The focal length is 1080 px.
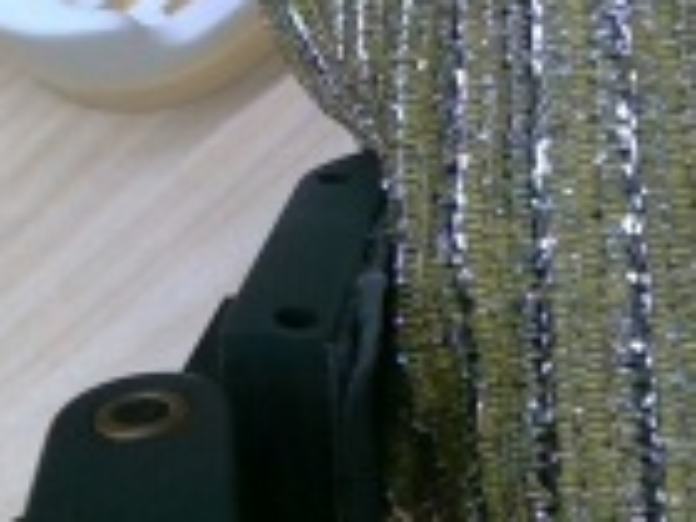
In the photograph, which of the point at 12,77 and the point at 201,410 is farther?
the point at 12,77

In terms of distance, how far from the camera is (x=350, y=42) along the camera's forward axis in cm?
8.9

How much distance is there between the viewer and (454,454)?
0.082 metres

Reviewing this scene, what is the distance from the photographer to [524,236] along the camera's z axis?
0.077m

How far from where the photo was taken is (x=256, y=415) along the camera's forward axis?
0.077m

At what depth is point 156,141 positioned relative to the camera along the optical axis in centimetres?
20.3

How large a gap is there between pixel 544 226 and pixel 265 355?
0.070 feet

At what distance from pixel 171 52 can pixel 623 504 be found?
135mm

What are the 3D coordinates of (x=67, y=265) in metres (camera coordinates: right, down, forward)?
(-0.048, 0.000, 0.198)

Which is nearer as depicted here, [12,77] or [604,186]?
[604,186]

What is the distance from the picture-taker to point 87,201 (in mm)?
202

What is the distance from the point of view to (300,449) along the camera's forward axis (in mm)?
77

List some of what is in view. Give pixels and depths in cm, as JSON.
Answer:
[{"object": "glittery gold-and-silver striped knitted cloth", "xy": [604, 37], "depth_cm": 7.3}]

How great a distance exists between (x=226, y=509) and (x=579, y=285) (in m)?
0.028

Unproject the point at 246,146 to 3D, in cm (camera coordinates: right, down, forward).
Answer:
(-1.7, -2.1, 19.8)

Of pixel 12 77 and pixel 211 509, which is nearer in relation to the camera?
pixel 211 509

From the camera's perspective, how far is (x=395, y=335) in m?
0.085
